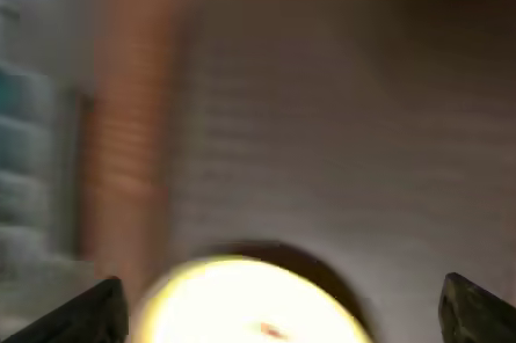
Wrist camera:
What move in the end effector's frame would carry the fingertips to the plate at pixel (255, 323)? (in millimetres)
Go 17 millimetres left, 167 millimetres down and 153 millimetres forward.
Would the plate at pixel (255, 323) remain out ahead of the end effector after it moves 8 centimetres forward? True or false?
true
